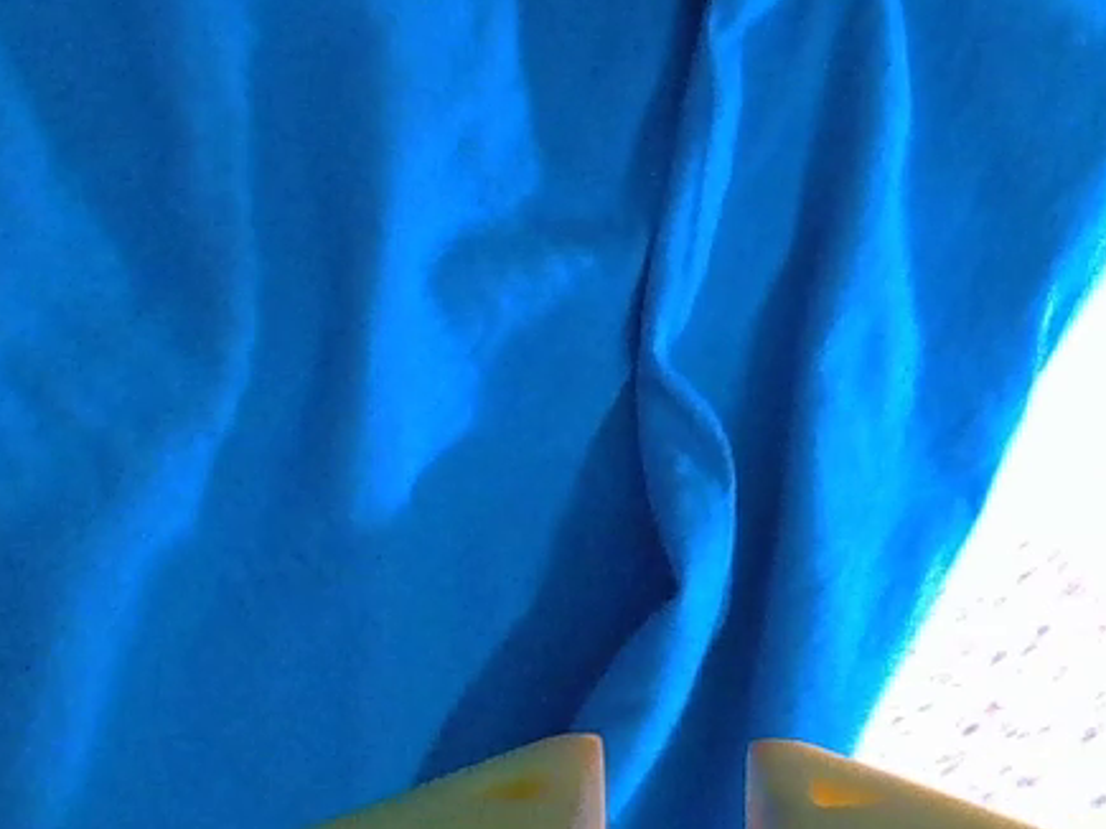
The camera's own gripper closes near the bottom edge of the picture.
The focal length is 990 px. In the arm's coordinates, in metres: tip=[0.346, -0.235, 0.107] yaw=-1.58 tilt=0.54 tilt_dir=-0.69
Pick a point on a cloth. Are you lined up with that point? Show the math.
Cloth: at (466, 291)
Going straight down, the gripper lands at: (508, 600)
Gap right in the image: about -0.007 m
Gap up in the image: about 0.052 m
Image right, in the arm's axes = (cos(yaw), sin(yaw)) = (cos(-1.58), sin(-1.58)) = (-0.009, -1.000)
Image up, in the arm's axes = (-sin(yaw), cos(yaw)) = (1.000, -0.009)
Move = gap right * image right + gap up * image up = -0.007 * (-0.009, -1.000) + 0.052 * (1.000, -0.009) = (0.052, 0.007) m
Goal = tip + move = (0.346, -0.235) + (0.052, 0.007) = (0.398, -0.228) m
Distance to move = sqrt(0.052^2 + 0.007^2) = 0.052 m
Lined up (within 0.02 m)? 0.052 >= 0.02, so no
